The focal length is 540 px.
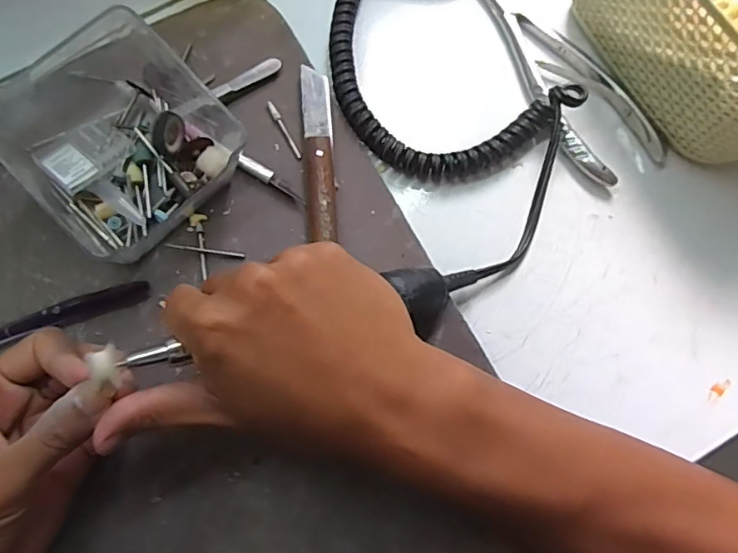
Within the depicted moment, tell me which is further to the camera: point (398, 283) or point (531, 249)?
point (531, 249)

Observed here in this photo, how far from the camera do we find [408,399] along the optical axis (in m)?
0.22

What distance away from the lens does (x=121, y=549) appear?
9.89 inches

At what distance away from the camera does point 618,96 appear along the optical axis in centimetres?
34.7

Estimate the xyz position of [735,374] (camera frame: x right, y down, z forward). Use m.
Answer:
(0.191, 0.052, 0.311)

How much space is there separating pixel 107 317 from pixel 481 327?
0.21 m

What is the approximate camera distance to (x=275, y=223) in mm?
312

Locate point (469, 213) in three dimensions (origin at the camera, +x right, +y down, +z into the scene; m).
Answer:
(0.057, -0.037, 0.326)

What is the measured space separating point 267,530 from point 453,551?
0.294ft

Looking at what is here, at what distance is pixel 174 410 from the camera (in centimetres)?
22.1

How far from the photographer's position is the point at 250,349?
0.668 ft

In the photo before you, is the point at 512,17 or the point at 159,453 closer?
the point at 159,453

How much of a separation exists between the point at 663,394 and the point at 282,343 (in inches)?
8.40

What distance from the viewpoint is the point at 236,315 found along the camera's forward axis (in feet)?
0.67

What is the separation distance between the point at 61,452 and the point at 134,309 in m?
0.09

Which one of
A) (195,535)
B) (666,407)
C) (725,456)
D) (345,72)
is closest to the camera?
(195,535)

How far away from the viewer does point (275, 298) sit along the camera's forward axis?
209mm

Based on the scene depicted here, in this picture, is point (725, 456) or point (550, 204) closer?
point (550, 204)

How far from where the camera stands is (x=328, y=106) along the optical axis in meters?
0.33

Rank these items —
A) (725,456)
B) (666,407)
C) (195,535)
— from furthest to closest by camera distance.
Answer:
1. (725,456)
2. (666,407)
3. (195,535)

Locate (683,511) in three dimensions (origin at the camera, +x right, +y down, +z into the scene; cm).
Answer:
(12.6, 9.5, 23.7)

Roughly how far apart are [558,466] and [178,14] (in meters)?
0.35

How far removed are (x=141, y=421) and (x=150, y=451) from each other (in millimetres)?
56
